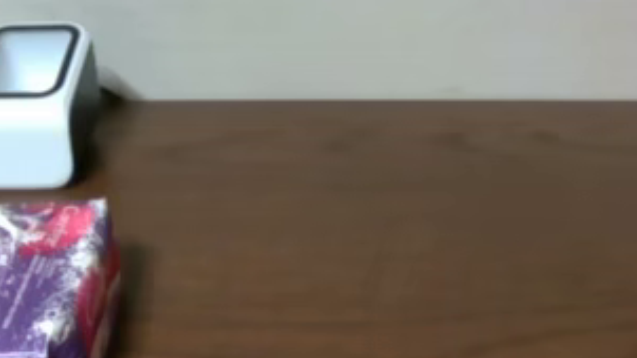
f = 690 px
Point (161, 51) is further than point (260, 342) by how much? 254 mm
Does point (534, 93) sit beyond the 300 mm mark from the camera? yes
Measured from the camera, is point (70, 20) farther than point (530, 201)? yes
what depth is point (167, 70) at 604 mm
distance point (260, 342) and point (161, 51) 337 mm
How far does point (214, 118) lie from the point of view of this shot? 580 mm
